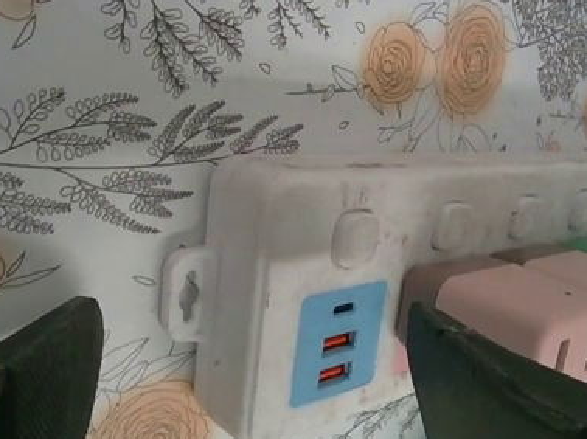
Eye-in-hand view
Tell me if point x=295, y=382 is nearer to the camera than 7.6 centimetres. No.
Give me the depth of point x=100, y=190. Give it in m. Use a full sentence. The camera sees point x=100, y=190 at a depth of 0.148 metres.
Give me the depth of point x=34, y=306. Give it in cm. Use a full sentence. Measured from the camera, point x=34, y=306 is 14.4 centimetres away.
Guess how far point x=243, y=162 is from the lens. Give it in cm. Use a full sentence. In this image, the depth of point x=243, y=162 is roughly 16.2 centimetres.
